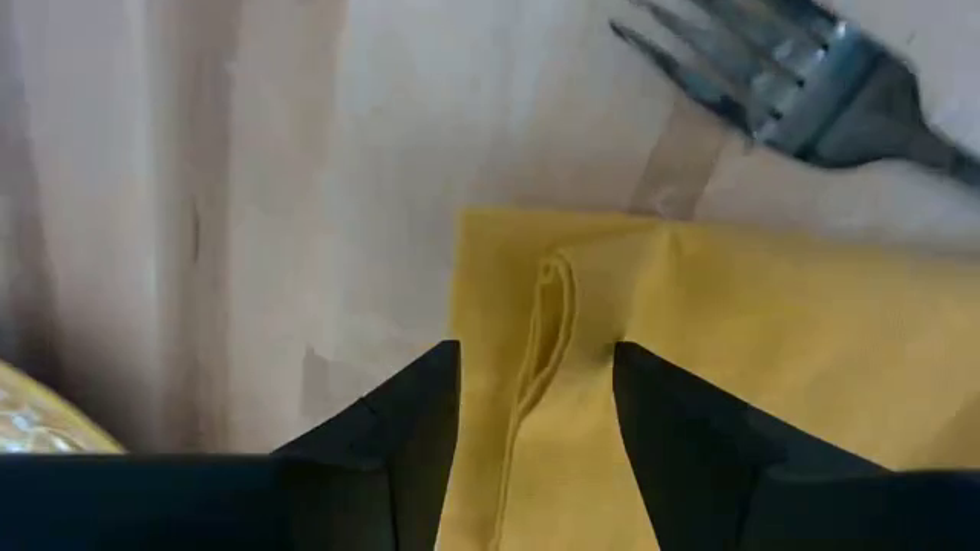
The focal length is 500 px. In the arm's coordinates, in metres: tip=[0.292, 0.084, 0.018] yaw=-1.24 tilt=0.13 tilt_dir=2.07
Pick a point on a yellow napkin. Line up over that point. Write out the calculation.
Yellow napkin: pixel (824, 328)
Spot straight below the gripper: (541, 353)
Offset right in the picture ≈ 0.065 m
Offset up in the picture ≈ 0.005 m
Picture right, in the arm's axes = (cos(yaw), sin(yaw)) = (cos(-1.24), sin(-1.24)) = (0.325, -0.946)
Picture up, in the arm's axes = (-sin(yaw), cos(yaw)) = (0.946, 0.325)
Move = offset right · picture right + offset up · picture up = 0.065 · (0.325, -0.946) + 0.005 · (0.946, 0.325) = (0.026, -0.060) m
New position = tip + move = (0.292, 0.084) + (0.026, -0.060) = (0.318, 0.024) m
Distance to move = √(0.026² + (-0.060)²) = 0.065 m
Lined up before moving (within 0.02 m)? 0.065 ≥ 0.02, so no
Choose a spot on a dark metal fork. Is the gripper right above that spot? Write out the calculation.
Dark metal fork: pixel (790, 75)
Spot straight below the gripper: (541, 353)
Offset right in the picture ≈ 0.048 m
Offset up in the picture ≈ 0.060 m
Picture right, in the arm's axes = (cos(yaw), sin(yaw)) = (cos(-1.24), sin(-1.24)) = (0.325, -0.946)
Picture up, in the arm's axes = (-sin(yaw), cos(yaw)) = (0.946, 0.325)
Move = offset right · picture right + offset up · picture up = 0.048 · (0.325, -0.946) + 0.060 · (0.946, 0.325) = (0.072, -0.026) m
New position = tip + move = (0.292, 0.084) + (0.072, -0.026) = (0.364, 0.058) m
Distance to move = √(0.072² + (-0.026)²) = 0.077 m
Lined up (within 0.02 m)? 0.077 ≥ 0.02, so no
